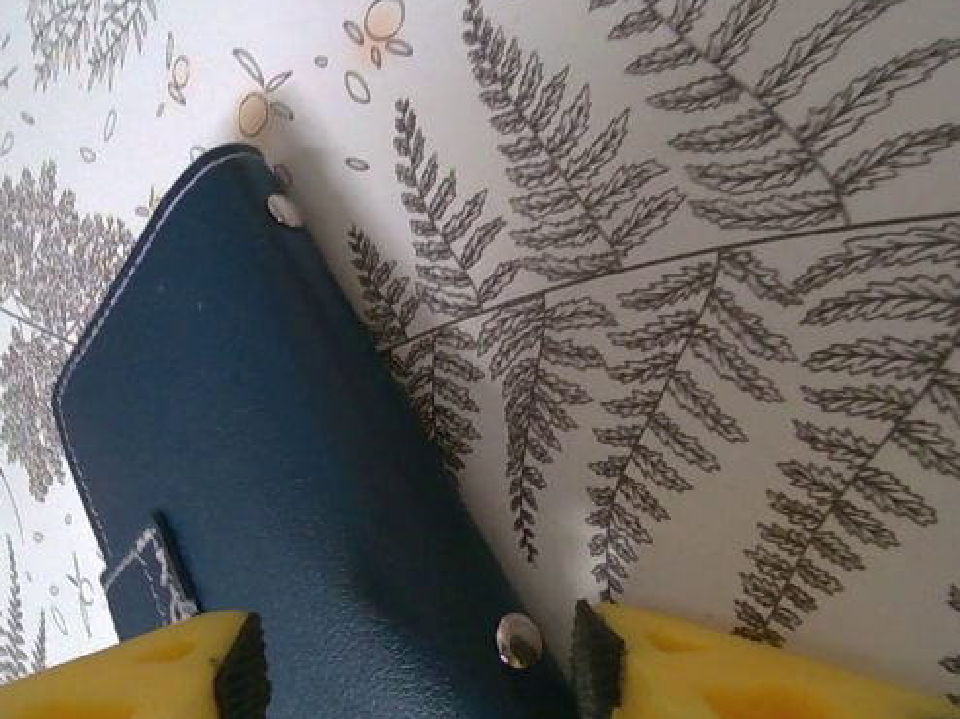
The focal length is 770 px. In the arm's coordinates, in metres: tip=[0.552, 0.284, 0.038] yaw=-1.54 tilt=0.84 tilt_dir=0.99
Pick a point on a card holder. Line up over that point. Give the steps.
Card holder: pixel (307, 489)
Where the gripper would land: (433, 635)
Offset right in the picture ≈ -0.022 m
Offset up in the picture ≈ 0.017 m
Picture right, in the arm's axes = (cos(yaw), sin(yaw)) = (cos(-1.54), sin(-1.54)) = (0.031, -1.000)
Picture up, in the arm's axes = (-sin(yaw), cos(yaw)) = (1.000, 0.031)
Move = offset right × picture right + offset up × picture up = -0.022 × (0.031, -1.000) + 0.017 × (1.000, 0.031) = (0.016, 0.023) m
New position = tip + move = (0.552, 0.284) + (0.016, 0.023) = (0.568, 0.307) m
Length of the move = √(0.016² + 0.023²) = 0.028 m
Lined up before moving (within 0.02 m)? 0.028 ≥ 0.02, so no
